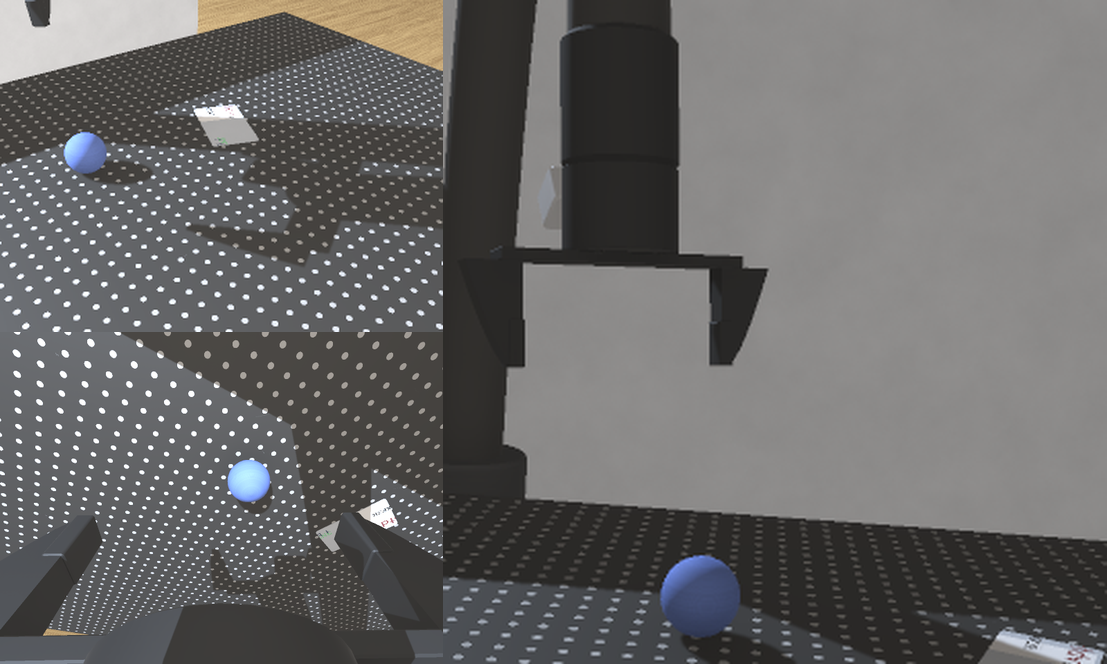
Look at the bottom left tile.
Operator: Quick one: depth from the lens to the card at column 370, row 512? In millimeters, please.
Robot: 282 mm from the camera.
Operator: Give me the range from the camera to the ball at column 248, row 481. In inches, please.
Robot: Looks like 8.0 in.
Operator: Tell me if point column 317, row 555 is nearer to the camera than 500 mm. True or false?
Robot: True.
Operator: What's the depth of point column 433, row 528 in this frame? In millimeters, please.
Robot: It's about 304 mm away.
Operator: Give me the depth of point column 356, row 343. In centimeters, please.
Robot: The depth is 17.2 cm.
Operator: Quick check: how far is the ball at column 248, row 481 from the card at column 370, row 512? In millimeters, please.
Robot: My estimate is 174 mm.
